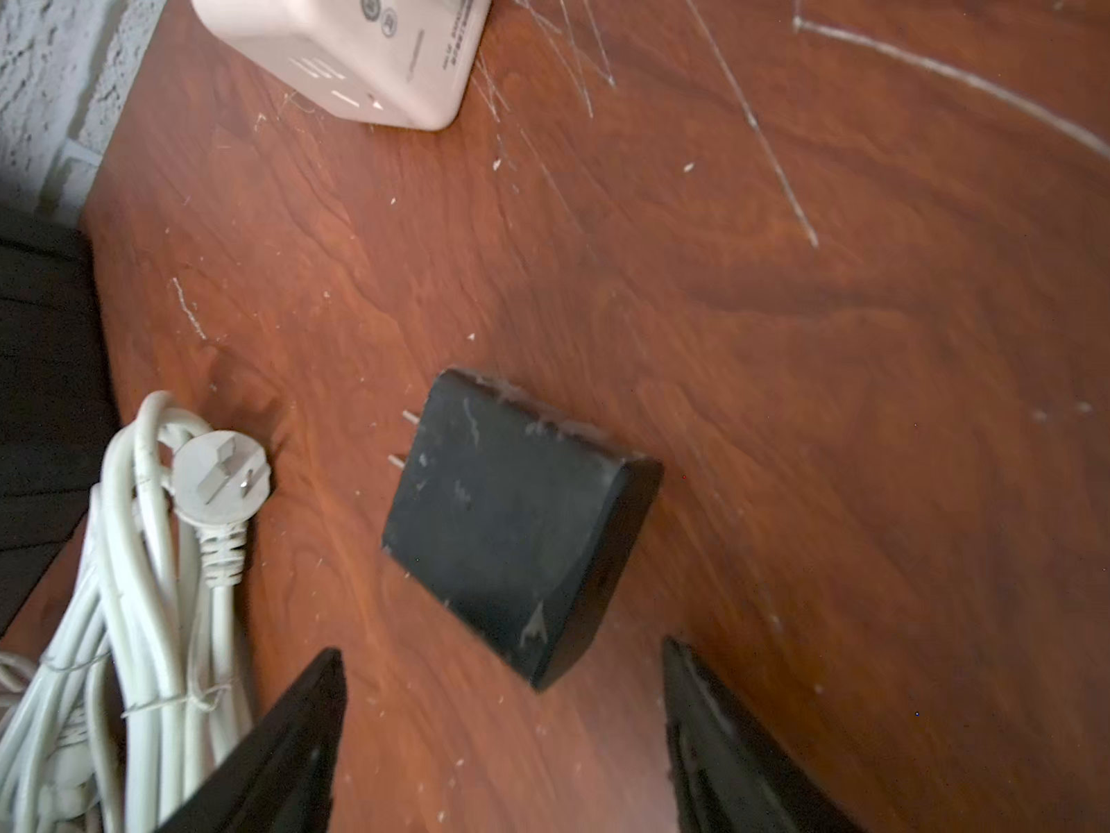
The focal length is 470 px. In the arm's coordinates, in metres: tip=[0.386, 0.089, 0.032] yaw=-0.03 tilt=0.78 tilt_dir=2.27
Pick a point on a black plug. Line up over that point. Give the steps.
Black plug: at (514, 519)
Spot straight below the gripper: (513, 676)
Offset right in the image ≈ 0.001 m
Offset up in the image ≈ 0.030 m
Image right, in the arm's axes = (cos(yaw), sin(yaw)) = (cos(-0.03), sin(-0.03)) = (1.000, -0.030)
Image up, in the arm's axes = (-sin(yaw), cos(yaw)) = (0.030, 1.000)
Move = offset right × image right + offset up × image up = 0.001 × (1.000, -0.030) + 0.030 × (0.030, 1.000) = (0.002, 0.030) m
Target = tip + move = (0.386, 0.089) + (0.002, 0.030) = (0.388, 0.119) m
Distance to move = √(0.002² + 0.030²) = 0.030 m
Lined up to begin with (within 0.02 m)? 0.030 ≥ 0.02, so no
